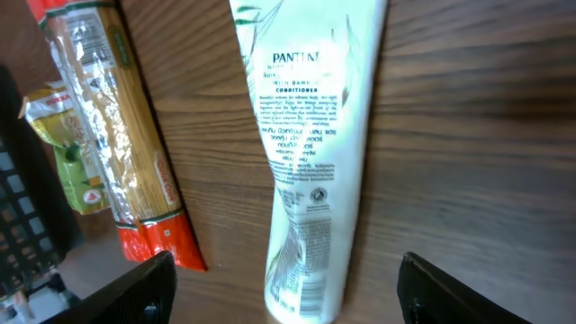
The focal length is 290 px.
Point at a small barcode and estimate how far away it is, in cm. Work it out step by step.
Position in the image: (312, 287)
Edge pixels: (300, 296), (323, 298)
Size in the image = √((323 − 300)² + (298 − 296)²) = 23 px
True size ≈ 1.2 cm
Depth = focal length × true size / size in the image = 290 × 1.2 / 23 = 15.1 cm
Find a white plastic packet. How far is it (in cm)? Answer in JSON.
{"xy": [309, 40], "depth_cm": 12.7}
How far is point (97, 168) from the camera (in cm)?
26.1
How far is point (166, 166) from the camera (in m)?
0.27
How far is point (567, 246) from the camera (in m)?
0.12
